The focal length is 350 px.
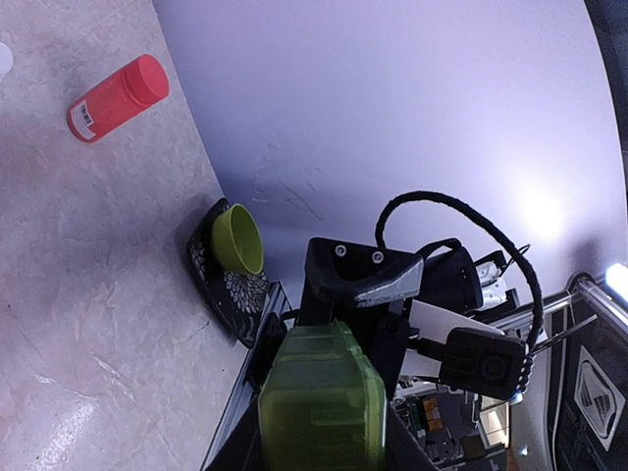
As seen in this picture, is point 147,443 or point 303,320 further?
point 147,443

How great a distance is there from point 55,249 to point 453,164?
26.78 inches

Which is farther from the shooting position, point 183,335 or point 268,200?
point 268,200

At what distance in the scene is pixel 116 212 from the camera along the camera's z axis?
338 mm

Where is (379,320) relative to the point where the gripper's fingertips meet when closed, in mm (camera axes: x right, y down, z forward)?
(36, -1, 104)

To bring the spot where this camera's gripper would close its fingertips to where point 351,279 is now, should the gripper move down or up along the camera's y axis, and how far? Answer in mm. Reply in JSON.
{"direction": "up", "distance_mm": 27}

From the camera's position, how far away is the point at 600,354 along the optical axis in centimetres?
261.2

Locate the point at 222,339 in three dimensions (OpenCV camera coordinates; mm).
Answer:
(-134, 148, 473)

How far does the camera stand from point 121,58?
1.317 ft

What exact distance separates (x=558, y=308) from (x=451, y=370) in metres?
0.786

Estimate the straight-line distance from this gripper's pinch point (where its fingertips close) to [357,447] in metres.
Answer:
0.035

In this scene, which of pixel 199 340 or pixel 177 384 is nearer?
pixel 177 384

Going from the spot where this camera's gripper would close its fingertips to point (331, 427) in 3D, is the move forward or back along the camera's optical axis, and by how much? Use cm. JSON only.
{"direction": "back", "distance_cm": 3.3}

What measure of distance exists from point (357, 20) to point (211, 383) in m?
0.674

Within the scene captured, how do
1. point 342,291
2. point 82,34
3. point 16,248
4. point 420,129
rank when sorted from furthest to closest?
point 420,129 → point 82,34 → point 16,248 → point 342,291

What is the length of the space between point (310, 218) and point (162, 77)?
475 mm

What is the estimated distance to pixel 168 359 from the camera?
1.136 feet

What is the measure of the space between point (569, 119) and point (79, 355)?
0.908 metres

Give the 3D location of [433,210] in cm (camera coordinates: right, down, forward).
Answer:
(24.8, -5.4, 70.2)

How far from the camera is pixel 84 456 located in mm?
192

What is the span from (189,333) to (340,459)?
38.6cm

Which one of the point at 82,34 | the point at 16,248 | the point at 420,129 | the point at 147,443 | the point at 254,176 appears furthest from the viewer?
the point at 254,176

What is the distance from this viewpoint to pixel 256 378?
512 mm

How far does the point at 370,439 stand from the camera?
0.205 feet

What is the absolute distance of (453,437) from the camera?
3.142 metres

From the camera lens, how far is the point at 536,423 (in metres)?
3.883

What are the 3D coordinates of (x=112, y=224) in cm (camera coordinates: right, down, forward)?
(-21.6, -1.3, 32.7)
